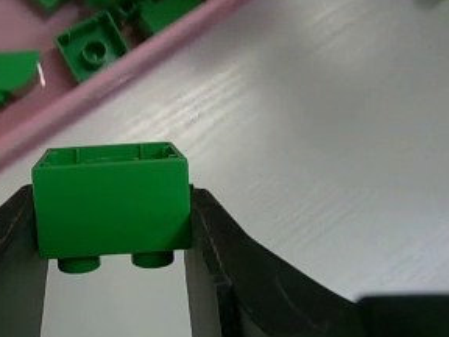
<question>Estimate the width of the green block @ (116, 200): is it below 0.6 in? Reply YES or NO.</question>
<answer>NO.</answer>
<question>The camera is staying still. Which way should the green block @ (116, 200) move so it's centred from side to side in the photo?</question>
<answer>Right.</answer>
